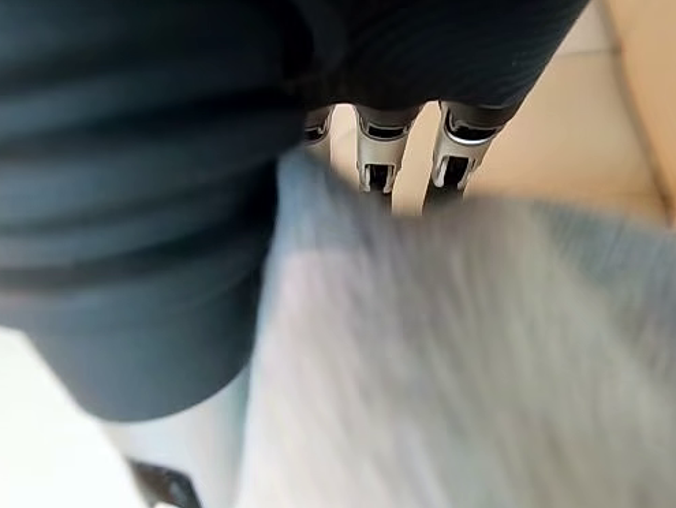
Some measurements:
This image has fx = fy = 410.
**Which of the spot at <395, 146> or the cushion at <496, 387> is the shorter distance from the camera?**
cushion at <496, 387>

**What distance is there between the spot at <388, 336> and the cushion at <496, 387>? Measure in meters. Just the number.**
0.018

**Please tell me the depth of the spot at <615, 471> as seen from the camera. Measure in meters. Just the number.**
0.074

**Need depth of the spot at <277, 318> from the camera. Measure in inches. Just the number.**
2.6

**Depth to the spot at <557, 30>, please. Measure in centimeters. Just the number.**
6.1

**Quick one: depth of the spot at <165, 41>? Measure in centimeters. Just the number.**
3.8

